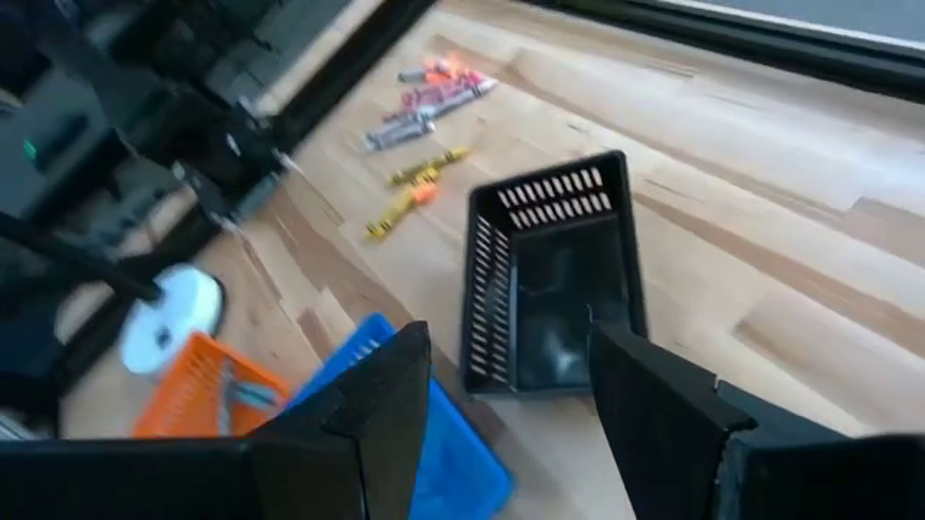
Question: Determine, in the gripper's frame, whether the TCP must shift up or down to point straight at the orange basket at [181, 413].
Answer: You'd move down.

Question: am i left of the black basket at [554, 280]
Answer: Yep.

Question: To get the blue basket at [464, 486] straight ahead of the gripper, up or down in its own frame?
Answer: Go down.

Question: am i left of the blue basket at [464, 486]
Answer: Nope.

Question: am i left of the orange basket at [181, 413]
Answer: Nope.

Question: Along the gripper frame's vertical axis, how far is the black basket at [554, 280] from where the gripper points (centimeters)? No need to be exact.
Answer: Shift 8 cm down.

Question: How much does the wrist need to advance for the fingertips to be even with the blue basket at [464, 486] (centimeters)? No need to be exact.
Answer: About 14 cm, forward only.

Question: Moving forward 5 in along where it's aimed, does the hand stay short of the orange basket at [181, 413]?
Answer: Yep.

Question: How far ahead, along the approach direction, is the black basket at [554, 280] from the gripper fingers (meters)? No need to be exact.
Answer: 0.22 m.

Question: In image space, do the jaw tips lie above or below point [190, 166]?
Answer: In the frame, the jaw tips are below point [190, 166].

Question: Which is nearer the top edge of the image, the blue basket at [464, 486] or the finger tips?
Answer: The finger tips are nearer the top of the image than the blue basket at [464, 486].

